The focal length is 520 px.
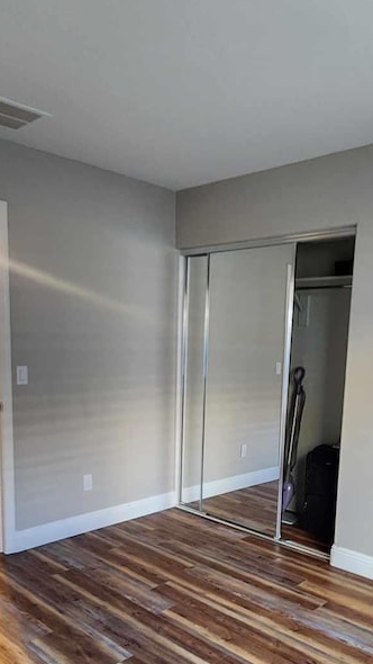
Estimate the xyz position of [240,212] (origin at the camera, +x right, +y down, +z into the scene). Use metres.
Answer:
(0.42, -0.84, 4.12)

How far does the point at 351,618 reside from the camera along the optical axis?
2611mm

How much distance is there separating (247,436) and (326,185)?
2.44 m

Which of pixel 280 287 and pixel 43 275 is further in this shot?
pixel 280 287

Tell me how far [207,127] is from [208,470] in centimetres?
286

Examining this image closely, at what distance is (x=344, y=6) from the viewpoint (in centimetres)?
208

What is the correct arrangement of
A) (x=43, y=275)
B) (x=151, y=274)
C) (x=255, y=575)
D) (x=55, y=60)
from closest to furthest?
(x=55, y=60), (x=255, y=575), (x=43, y=275), (x=151, y=274)

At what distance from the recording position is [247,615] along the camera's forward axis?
264 cm

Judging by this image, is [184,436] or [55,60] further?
[184,436]

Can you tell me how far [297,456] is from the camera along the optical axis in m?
4.16

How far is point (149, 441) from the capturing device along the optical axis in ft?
14.5

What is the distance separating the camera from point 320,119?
3046mm

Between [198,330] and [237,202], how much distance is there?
3.75 ft

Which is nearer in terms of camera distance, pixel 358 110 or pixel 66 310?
pixel 358 110

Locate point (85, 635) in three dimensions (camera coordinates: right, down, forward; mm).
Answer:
(-512, 1538, 2443)

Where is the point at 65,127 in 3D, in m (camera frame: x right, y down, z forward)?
(-0.68, -1.12, 3.34)

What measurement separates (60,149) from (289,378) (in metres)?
2.19

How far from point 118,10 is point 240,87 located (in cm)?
74

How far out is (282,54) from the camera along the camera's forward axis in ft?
7.92

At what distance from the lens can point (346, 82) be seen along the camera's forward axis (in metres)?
2.61

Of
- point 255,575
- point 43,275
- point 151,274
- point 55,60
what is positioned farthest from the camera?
point 151,274

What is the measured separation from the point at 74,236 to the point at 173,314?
3.58ft

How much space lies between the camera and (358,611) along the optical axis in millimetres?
2687
